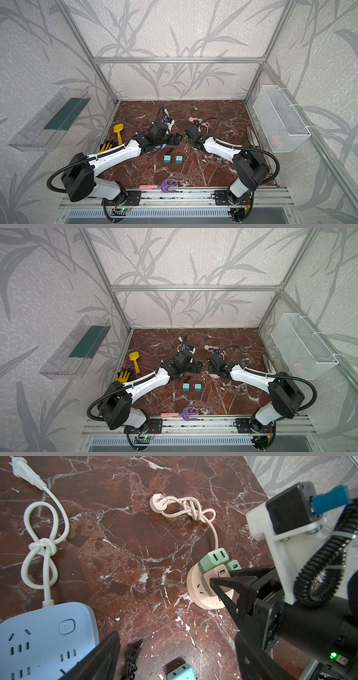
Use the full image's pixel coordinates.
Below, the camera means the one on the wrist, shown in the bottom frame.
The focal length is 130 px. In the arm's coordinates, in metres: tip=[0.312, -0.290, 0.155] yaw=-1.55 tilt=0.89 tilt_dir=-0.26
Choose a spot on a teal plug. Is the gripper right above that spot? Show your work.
Teal plug: at (181, 672)
Going straight down, the gripper lands at: (149, 629)
Gap right in the picture ≈ 0.051 m
Gap up in the picture ≈ -0.058 m
Picture right, in the arm's axes = (cos(yaw), sin(yaw)) = (cos(-1.55), sin(-1.55)) = (0.021, -1.000)
Picture up, in the arm's axes = (-sin(yaw), cos(yaw)) = (1.000, 0.021)
Move = gap right × picture right + gap up × picture up = 0.051 × (0.021, -1.000) + (-0.058) × (1.000, 0.021) = (-0.057, -0.052) m
Target = tip + move = (0.312, -0.290) + (-0.057, -0.052) = (0.255, -0.342) m
Length of the move = √((-0.057)² + (-0.052)²) = 0.077 m
Lined up (within 0.02 m)? 0.077 ≥ 0.02, so no
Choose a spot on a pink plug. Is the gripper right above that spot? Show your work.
Pink plug: at (208, 582)
Going straight down, the gripper lands at: (149, 629)
Gap right in the picture ≈ 0.085 m
Gap up in the picture ≈ 0.070 m
Picture right, in the arm's axes = (cos(yaw), sin(yaw)) = (cos(-1.55), sin(-1.55)) = (0.021, -1.000)
Picture up, in the arm's axes = (-sin(yaw), cos(yaw)) = (1.000, 0.021)
Move = gap right × picture right + gap up × picture up = 0.085 × (0.021, -1.000) + 0.070 × (1.000, 0.021) = (0.072, -0.084) m
Target = tip + move = (0.312, -0.290) + (0.072, -0.084) = (0.384, -0.374) m
Length of the move = √(0.072² + (-0.084)²) = 0.111 m
Lined up (within 0.02 m)? 0.111 ≥ 0.02, so no
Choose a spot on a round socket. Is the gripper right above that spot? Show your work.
Round socket: at (199, 597)
Going straight down, the gripper lands at: (149, 629)
Gap right in the picture ≈ 0.088 m
Gap up in the picture ≈ 0.052 m
Picture right, in the arm's axes = (cos(yaw), sin(yaw)) = (cos(-1.55), sin(-1.55)) = (0.021, -1.000)
Picture up, in the arm's axes = (-sin(yaw), cos(yaw)) = (1.000, 0.021)
Move = gap right × picture right + gap up × picture up = 0.088 × (0.021, -1.000) + 0.052 × (1.000, 0.021) = (0.054, -0.087) m
Target = tip + move = (0.312, -0.290) + (0.054, -0.087) = (0.366, -0.377) m
Length of the move = √(0.054² + (-0.087)²) = 0.102 m
Lined up (within 0.02 m)? 0.102 ≥ 0.02, so no
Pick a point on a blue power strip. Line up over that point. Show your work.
Blue power strip: at (44, 636)
Going straight down, the gripper lands at: (149, 629)
Gap right in the picture ≈ -0.130 m
Gap up in the picture ≈ -0.003 m
Picture right, in the arm's axes = (cos(yaw), sin(yaw)) = (cos(-1.55), sin(-1.55)) = (0.021, -1.000)
Picture up, in the arm's axes = (-sin(yaw), cos(yaw)) = (1.000, 0.021)
Move = gap right × picture right + gap up × picture up = -0.130 × (0.021, -1.000) + (-0.003) × (1.000, 0.021) = (-0.006, 0.130) m
Target = tip + move = (0.312, -0.290) + (-0.006, 0.130) = (0.306, -0.160) m
Length of the move = √((-0.006)² + 0.130²) = 0.130 m
Lined up before moving (within 0.02 m)? 0.130 ≥ 0.02, so no
